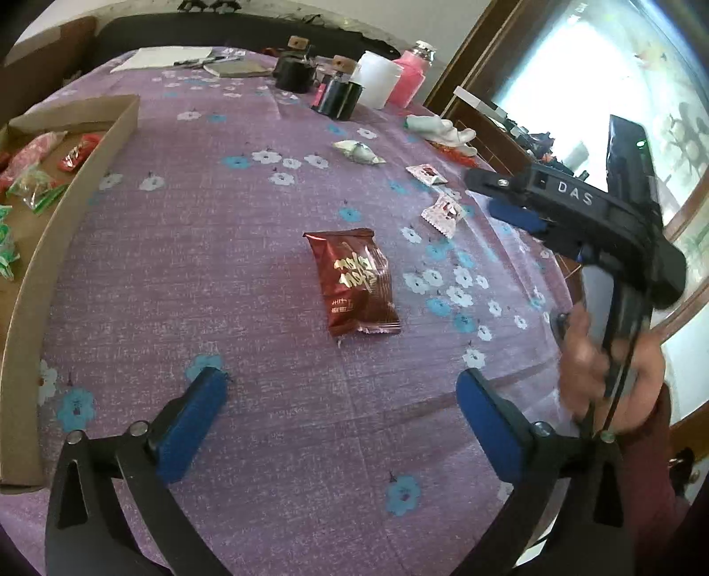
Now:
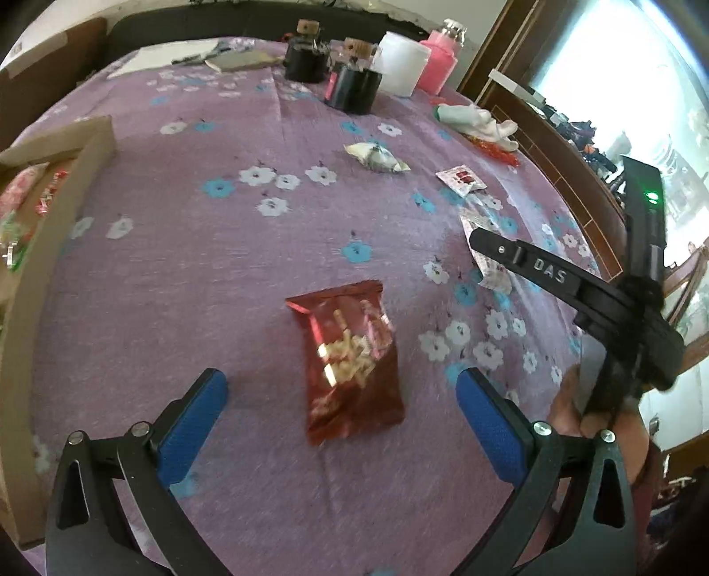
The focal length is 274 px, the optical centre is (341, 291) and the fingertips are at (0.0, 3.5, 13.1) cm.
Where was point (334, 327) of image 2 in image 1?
[344, 249]
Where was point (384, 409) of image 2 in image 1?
[385, 318]
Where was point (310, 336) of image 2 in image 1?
[326, 256]
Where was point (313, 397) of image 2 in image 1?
[331, 301]
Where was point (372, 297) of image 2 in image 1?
[367, 238]
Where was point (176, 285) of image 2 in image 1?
[207, 225]
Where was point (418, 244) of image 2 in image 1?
[395, 214]
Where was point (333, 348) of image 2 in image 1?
[345, 262]
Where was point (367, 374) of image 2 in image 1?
[371, 283]
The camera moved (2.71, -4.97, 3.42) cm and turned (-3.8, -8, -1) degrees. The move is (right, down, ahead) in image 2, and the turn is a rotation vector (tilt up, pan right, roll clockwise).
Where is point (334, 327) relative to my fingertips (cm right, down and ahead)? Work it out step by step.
Same point in image 1: (344, 249)
Lens distortion: small
With the camera's turn undone = (344, 249) rotated by (3.8, 8, 1) degrees = (384, 230)
Parallax in y = 230 - 327 = -97 px
Pixels from centre = 230 - 291 = -61 px
Depth = (focal length * move down - pixels from centre * move ahead) / parallax = (274 * (-4.97) - (-61) * 3.42) / (-97) = (-1361.78 - (-208.62)) / (-97) = -1153.16 / (-97) = 11.9 cm
Right of the camera = (x - centre x) * depth / focal length = (334 - 341) * 11.9 / 274 = -0.3 cm
Down from the camera = (y - centre y) * depth / focal length = (327 - 291) * 11.9 / 274 = 1.6 cm
From the fingertips = (right, down, depth) - fingertips = (-0.3, 1.6, 11.9) - (0.0, 3.5, 13.1) = (-0.3, -1.9, -1.2) cm
Between the fingers? no
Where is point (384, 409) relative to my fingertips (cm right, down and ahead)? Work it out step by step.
Same point in image 1: (385, 318)
Lens distortion: small
With the camera's turn undone = (385, 318) rotated by (3.8, 8, 1) degrees = (425, 301)
Parallax in y = 301 - 409 = -108 px
Pixels from centre = 301 - 291 = 10 px
Depth = (focal length * move down - pixels from centre * move ahead) / parallax = (274 * (-4.97) - 10 * 3.42) / (-108) = (-1361.78 - 34.2) / (-108) = -1395.98 / (-108) = 12.9 cm
Right of the camera ≈ 2.2 cm
Down from the camera ≈ 6.0 cm
From the fingertips = (right, down, depth) - fingertips = (2.2, 6.0, 12.9) - (0.0, 3.5, 13.1) = (2.2, 2.5, -0.2) cm
Between the fingers? no
